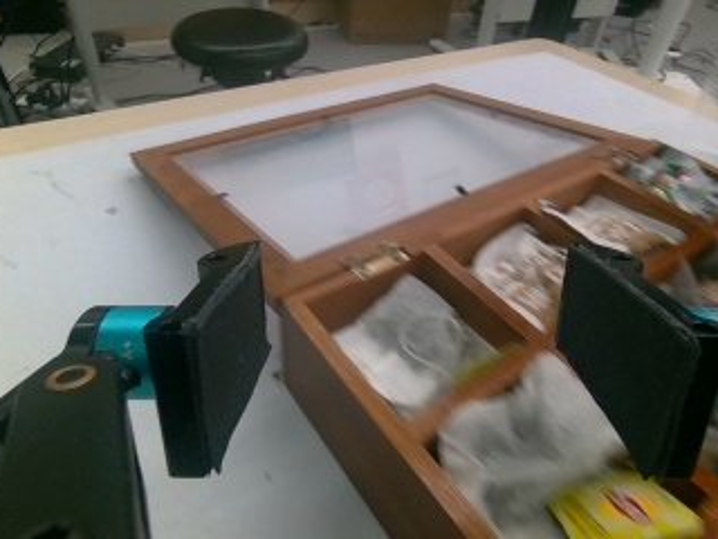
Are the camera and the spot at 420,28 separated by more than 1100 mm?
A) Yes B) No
A)
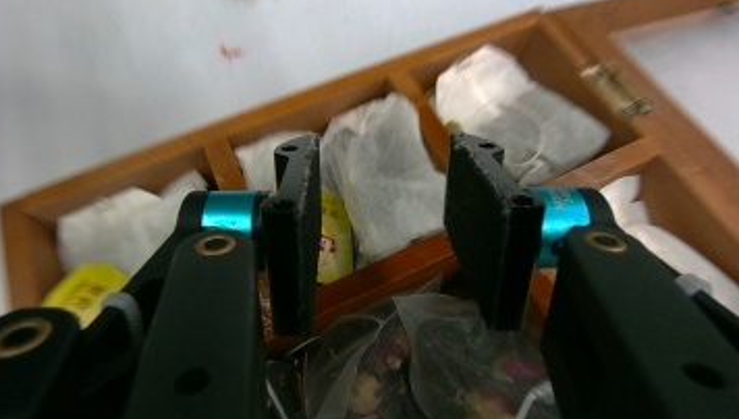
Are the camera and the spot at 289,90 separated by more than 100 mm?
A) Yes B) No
A)
